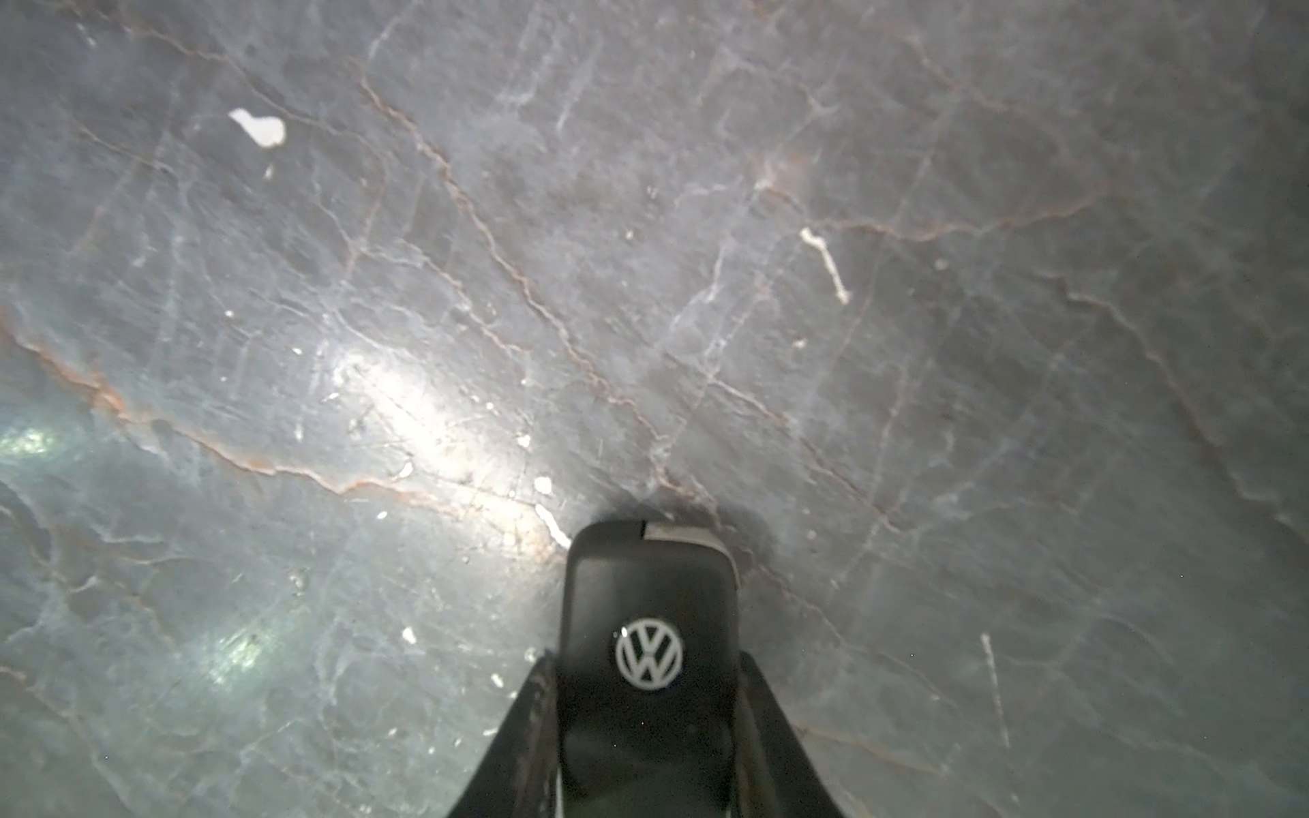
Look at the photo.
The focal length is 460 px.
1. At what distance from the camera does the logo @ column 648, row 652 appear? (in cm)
8.0 centimetres
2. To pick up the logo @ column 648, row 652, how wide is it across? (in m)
0.012 metres
